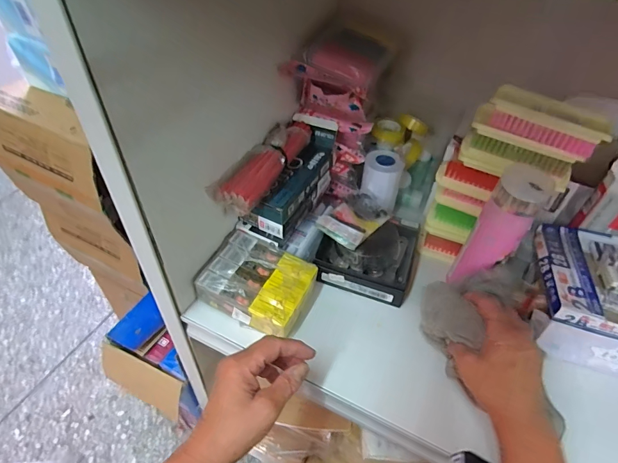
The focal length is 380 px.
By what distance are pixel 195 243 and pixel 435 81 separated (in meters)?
0.435

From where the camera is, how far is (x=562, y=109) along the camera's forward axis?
1.450 feet

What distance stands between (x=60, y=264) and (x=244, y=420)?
51.24 inches

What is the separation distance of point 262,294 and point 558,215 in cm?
42.5

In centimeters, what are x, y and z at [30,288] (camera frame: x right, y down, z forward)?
(-91.8, 18.9, 124.7)

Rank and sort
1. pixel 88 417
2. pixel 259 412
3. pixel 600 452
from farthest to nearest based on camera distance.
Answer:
pixel 88 417, pixel 600 452, pixel 259 412

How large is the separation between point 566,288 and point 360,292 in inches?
9.42

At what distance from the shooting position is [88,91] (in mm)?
272

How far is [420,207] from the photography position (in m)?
0.652

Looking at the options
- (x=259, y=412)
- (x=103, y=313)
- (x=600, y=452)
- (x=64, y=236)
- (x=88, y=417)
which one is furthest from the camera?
(x=103, y=313)

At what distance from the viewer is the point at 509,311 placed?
412 millimetres

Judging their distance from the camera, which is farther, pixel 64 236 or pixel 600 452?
pixel 64 236

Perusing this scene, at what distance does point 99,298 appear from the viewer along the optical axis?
119.9cm

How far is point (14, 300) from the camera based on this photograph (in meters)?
1.206

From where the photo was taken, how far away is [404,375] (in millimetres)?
459

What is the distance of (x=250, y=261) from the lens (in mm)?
505

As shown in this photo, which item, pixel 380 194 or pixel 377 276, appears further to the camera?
pixel 380 194

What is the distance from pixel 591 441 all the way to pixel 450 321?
0.384 metres

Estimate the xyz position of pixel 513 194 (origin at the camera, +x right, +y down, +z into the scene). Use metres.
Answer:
(0.224, -0.041, 0.415)

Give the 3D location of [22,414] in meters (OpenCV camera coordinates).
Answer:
(-0.736, 0.472, 0.973)

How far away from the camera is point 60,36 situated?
0.241m

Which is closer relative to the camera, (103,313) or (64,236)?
(64,236)

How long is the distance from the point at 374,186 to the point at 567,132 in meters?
0.249
